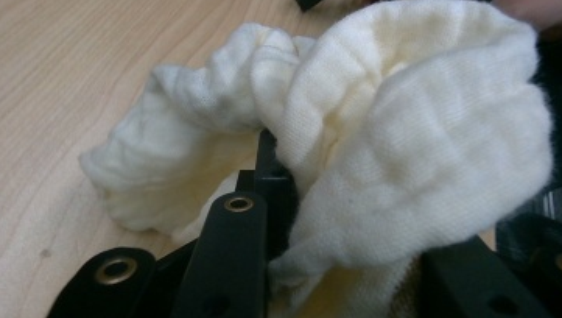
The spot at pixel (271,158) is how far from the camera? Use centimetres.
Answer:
9.4 cm
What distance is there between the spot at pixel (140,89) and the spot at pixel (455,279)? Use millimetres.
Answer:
191 mm
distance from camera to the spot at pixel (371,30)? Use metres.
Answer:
0.082 m
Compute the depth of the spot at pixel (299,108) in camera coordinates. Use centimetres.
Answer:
8.2 cm
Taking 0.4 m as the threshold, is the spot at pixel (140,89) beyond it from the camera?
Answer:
No
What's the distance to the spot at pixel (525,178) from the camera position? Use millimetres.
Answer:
65 mm
